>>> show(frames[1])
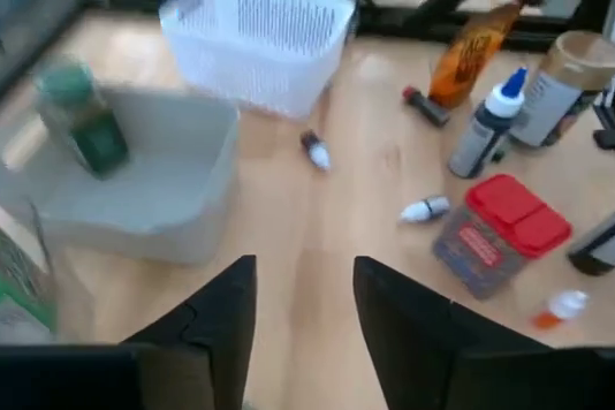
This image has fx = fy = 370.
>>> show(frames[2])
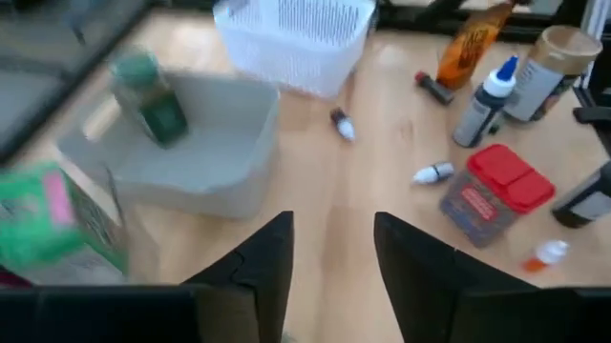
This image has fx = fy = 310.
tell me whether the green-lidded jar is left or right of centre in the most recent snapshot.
left
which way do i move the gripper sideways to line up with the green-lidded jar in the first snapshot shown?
left
